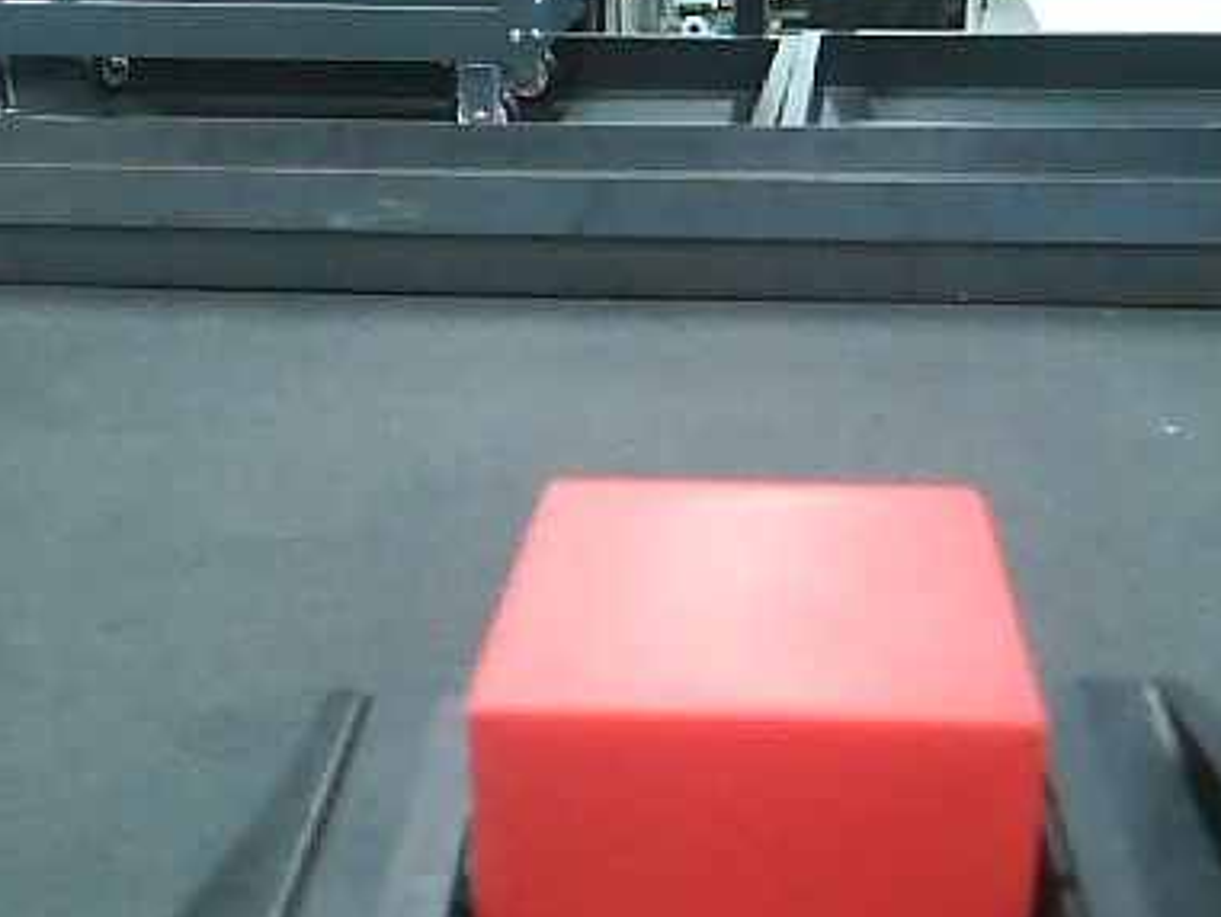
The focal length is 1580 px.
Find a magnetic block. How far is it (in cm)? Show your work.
Pixel: (754, 716)
Edges: (475, 814), (1039, 831)
Apparent size = sqrt((1039 - 475)^2 + (831 - 814)^2) = 564 px
Physical size ≈ 3.2 cm
Depth = focal length * physical size / apparent size = 1580 * 3.2 / 564 = 9.0 cm
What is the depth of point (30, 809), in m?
0.53
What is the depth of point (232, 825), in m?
0.52
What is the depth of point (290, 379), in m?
0.86
